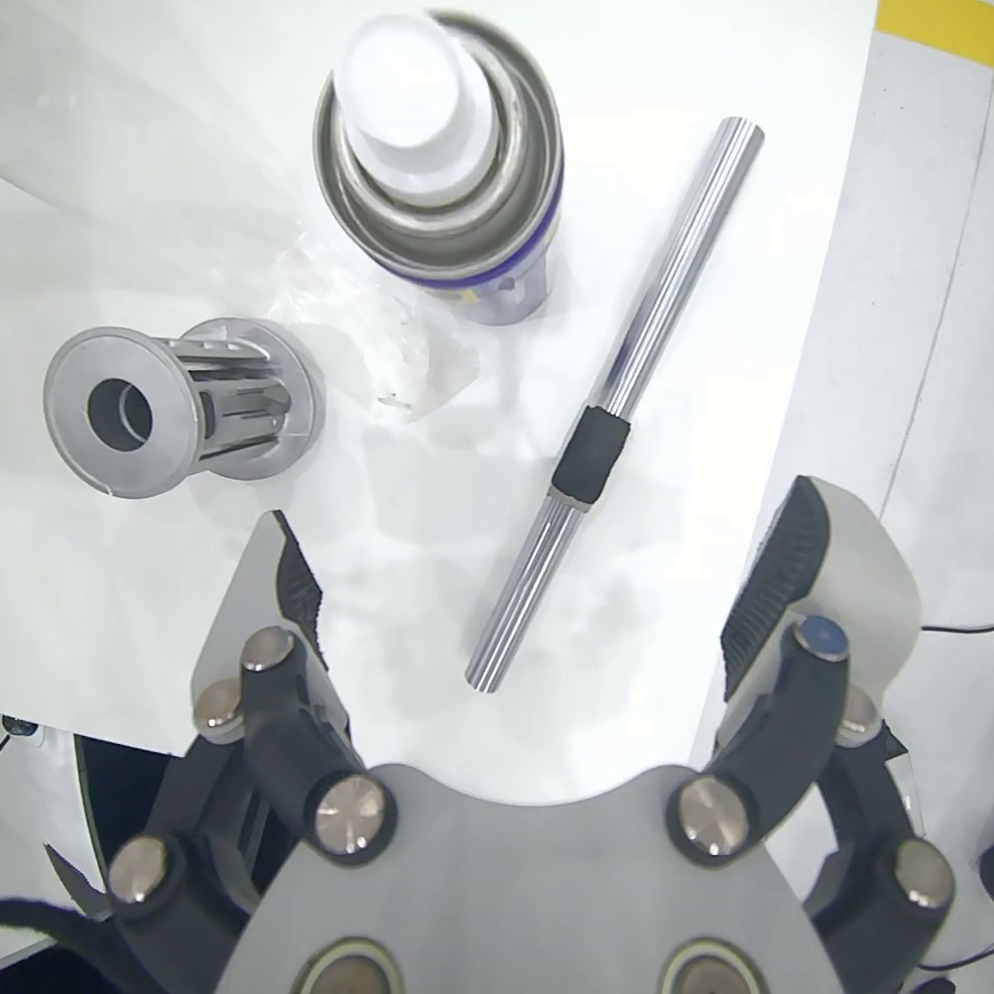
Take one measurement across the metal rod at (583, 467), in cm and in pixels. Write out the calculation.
Real size: about 23.5 cm
Edges: (478, 690), (749, 121)
Size in the image = sqrt((749 - 478)^2 + (690 - 121)^2) = 630 px
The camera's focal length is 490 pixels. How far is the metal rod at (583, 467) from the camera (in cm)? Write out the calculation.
Depth = focal length * real size / size in the image = 490 * 23.5 / 630 = 18.3 cm
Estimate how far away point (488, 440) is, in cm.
19.3
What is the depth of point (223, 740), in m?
0.077
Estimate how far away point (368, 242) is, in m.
0.087
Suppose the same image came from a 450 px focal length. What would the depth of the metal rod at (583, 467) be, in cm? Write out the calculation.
Depth = focal length * real size / size in the image = 450 * 23.5 / 630 = 16.8 cm
